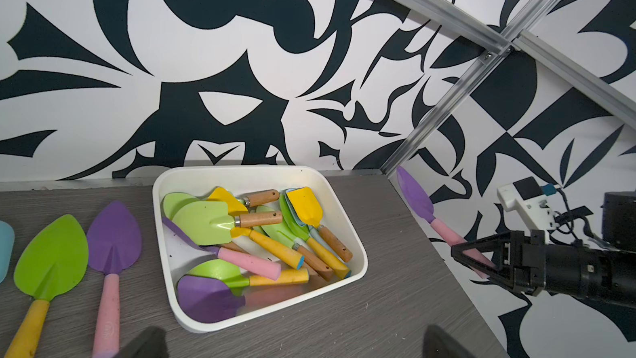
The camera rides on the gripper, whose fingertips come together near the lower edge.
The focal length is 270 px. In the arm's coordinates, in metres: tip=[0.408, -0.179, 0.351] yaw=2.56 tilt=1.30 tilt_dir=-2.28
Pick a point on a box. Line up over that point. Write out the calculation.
Box: at (356, 276)
Spot straight below the gripper: below the image
Gap right in the image ≈ 0.245 m
Gap up in the image ≈ 0.213 m
Image right, in the arm's axes = (cos(yaw), sin(yaw)) = (cos(2.56), sin(2.56)) = (-0.836, 0.549)
Image up, in the arm's axes = (-sin(yaw), cos(yaw)) = (-0.549, -0.836)
Move = gap right × image right + gap up × image up = 0.245 × (-0.836, 0.549) + 0.213 × (-0.549, -0.836) = (-0.322, -0.044) m
Target = tip + move = (0.408, -0.179) + (-0.322, -0.044) = (0.086, -0.223) m
Length of the move = √((-0.322)² + (-0.044)²) = 0.325 m
Already lined up (within 0.02 m)? 0.325 ≥ 0.02, so no
